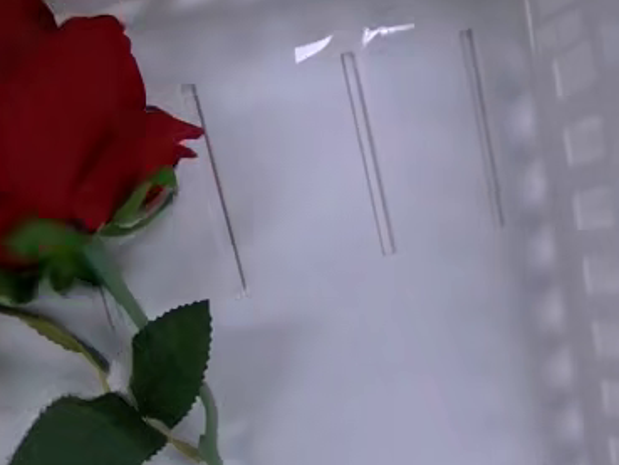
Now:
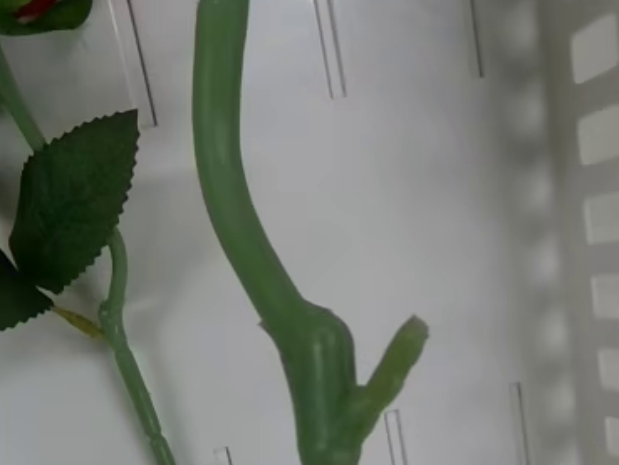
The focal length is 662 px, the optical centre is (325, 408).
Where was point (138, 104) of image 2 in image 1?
[231, 272]
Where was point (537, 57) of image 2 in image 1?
[547, 208]
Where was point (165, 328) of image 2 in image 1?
[257, 444]
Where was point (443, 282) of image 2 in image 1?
[479, 391]
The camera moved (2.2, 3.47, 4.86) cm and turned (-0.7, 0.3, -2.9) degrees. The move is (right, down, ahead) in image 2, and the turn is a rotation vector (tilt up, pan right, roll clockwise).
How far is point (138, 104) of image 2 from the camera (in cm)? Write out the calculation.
In image 1: (231, 272)
Lens distortion: small
Corrected for the turn = (231, 272) rotated by (0.7, -0.3, 2.9) degrees = (234, 259)
Shift in y = 259 − 104 = 155 px
Pixels from centre = 259 − 408 = -149 px
Depth = (focal length × move down − pixels from centre × move ahead) ÷ shift = (662 × 3.47 − (-149) × 4.86) ÷ 155 = (2297.14 − (-724.14)) ÷ 155 = 3021.28 ÷ 155 = 19.5 cm
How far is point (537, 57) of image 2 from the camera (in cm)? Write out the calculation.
In image 1: (547, 208)
Lens distortion: small
Corrected for the turn = (547, 208) rotated by (0.7, -0.3, 2.9) degrees = (554, 211)
Shift in y = 211 − 57 = 154 px
Pixels from centre = 211 − 408 = -197 px
Depth = (focal length × move down − pixels from centre × move ahead) ÷ shift = (662 × 3.47 − (-197) × 4.86) ÷ 154 = (2297.14 − (-957.42)) ÷ 154 = 3254.56 ÷ 154 = 21.1 cm
